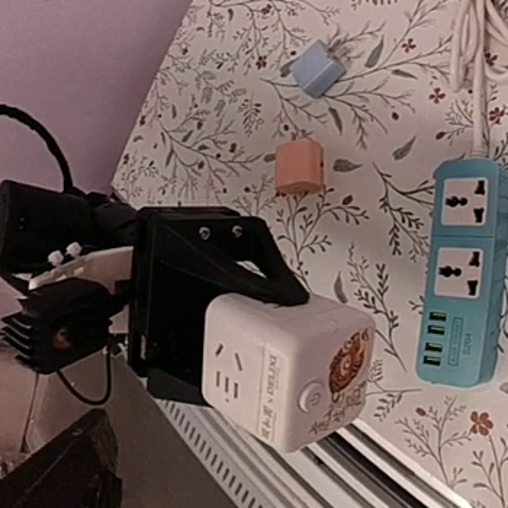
- Please say which way the teal power strip must be moved horizontally for it to be centred in this photo.
= left
- What horizontal direction, left or right, takes the teal power strip to the pink cube socket in this picture?
= left
- Down or up in the picture: which way must the pink cube socket go to end up at the teal power strip?
= down
